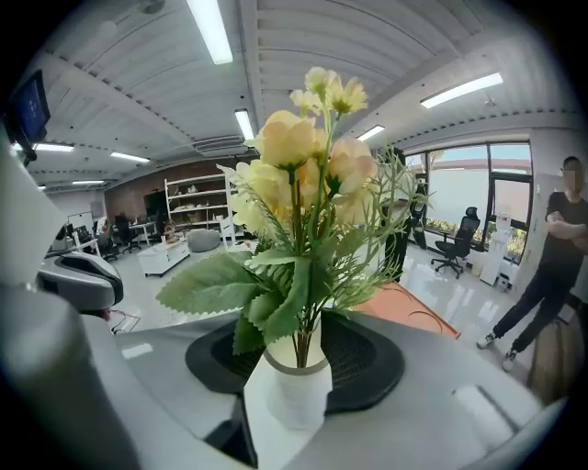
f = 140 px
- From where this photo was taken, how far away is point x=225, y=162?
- Somewhere near 359.2 centimetres.
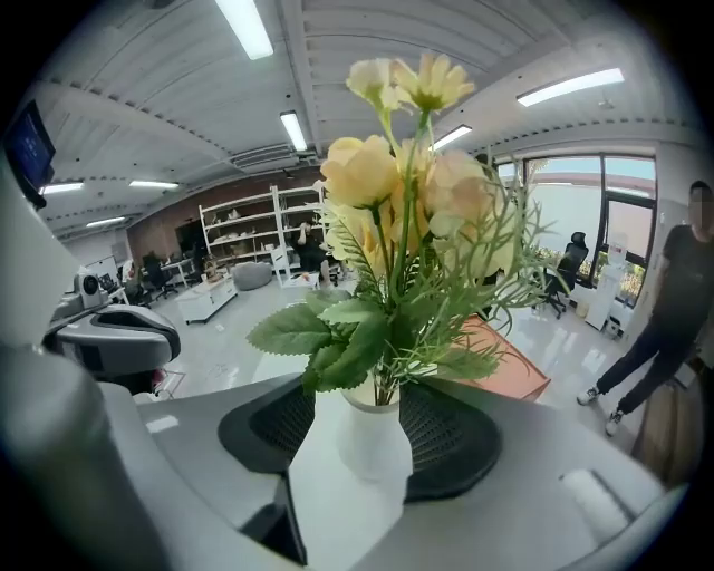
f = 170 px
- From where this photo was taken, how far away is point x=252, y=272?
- Somewhere near 302.0 centimetres.
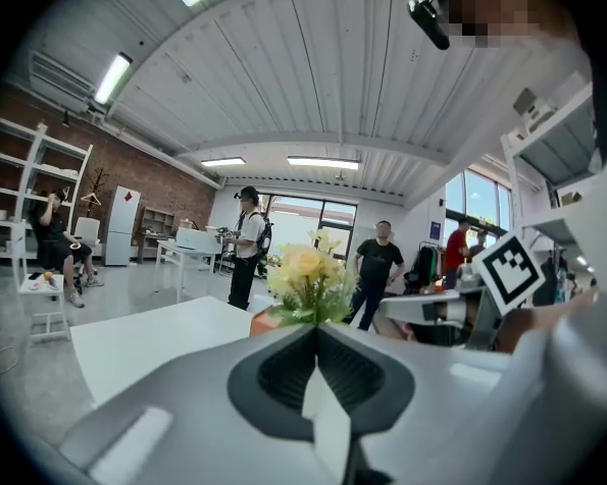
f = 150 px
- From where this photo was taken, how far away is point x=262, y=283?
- Somewhere near 365.9 centimetres.
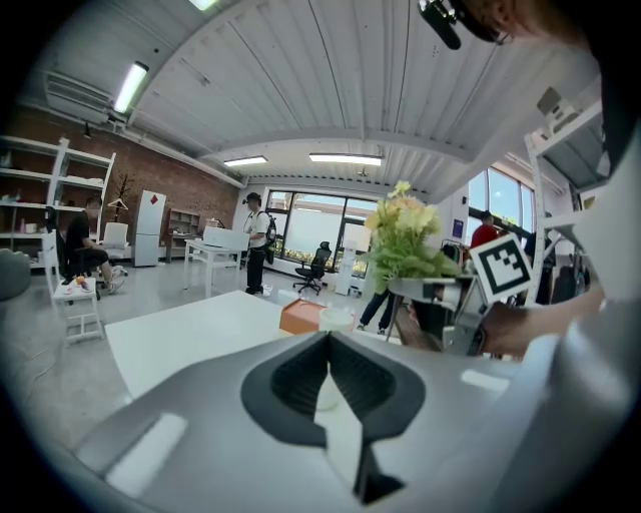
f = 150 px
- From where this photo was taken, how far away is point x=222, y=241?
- Somewhere near 180.7 centimetres.
